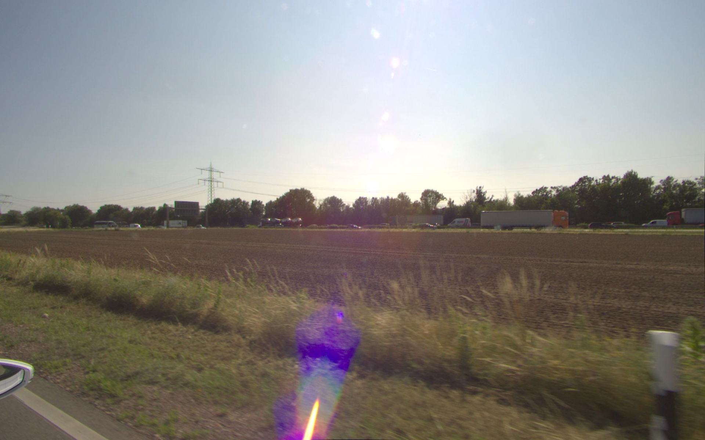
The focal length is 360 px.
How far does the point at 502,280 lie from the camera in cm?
1422

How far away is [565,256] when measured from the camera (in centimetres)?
2544

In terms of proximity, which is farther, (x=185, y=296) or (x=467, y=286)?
(x=467, y=286)

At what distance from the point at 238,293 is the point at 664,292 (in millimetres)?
13305

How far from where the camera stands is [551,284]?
1339 centimetres

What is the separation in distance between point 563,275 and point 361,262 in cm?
970

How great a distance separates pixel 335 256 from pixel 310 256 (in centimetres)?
170

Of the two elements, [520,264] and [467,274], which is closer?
[467,274]

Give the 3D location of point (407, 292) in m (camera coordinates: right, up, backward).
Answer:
(1.75, -2.07, -11.70)

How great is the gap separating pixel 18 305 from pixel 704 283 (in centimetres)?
2105

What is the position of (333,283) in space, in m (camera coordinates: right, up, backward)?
(-0.73, -2.03, -13.27)

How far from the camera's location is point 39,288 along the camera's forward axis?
931cm

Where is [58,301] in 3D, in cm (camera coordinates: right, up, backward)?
(-627, -154, -769)

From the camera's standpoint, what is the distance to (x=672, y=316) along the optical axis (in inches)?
340

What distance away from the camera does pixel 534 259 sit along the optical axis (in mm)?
22809

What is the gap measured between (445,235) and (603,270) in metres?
40.3

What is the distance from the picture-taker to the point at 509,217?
2995 inches

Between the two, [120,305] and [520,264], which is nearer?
[120,305]

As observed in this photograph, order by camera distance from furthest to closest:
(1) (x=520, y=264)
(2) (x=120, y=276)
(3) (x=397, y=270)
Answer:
1. (1) (x=520, y=264)
2. (3) (x=397, y=270)
3. (2) (x=120, y=276)

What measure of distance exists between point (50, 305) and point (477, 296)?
10665 mm

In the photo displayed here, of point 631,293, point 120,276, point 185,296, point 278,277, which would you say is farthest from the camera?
point 278,277

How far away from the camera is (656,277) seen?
15739mm

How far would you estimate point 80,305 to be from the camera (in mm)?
7526
